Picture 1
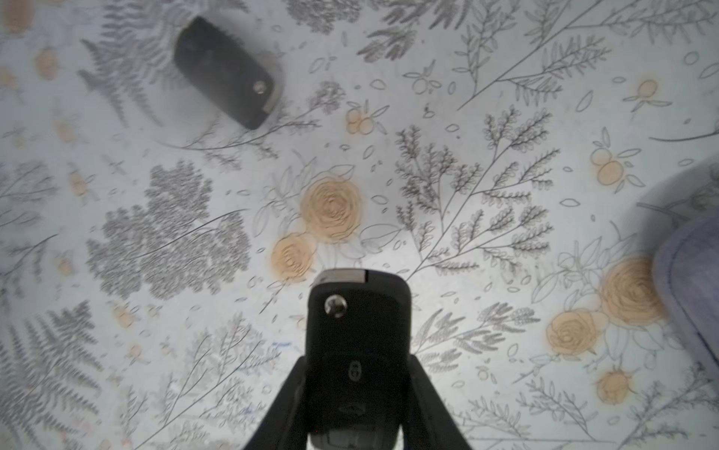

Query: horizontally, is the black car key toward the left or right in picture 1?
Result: Left
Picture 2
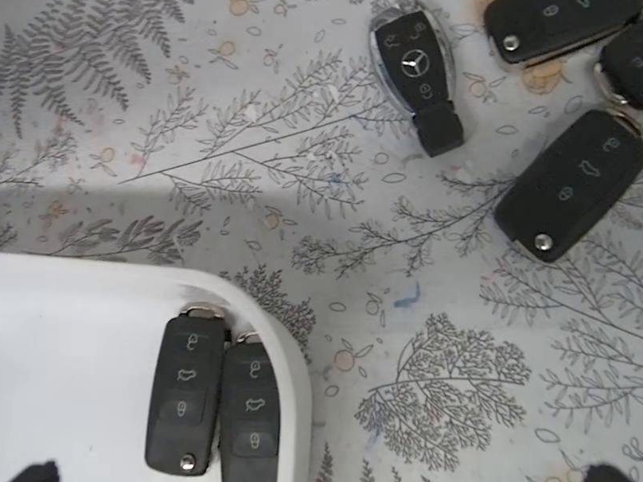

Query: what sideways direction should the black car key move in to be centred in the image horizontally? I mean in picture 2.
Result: Left
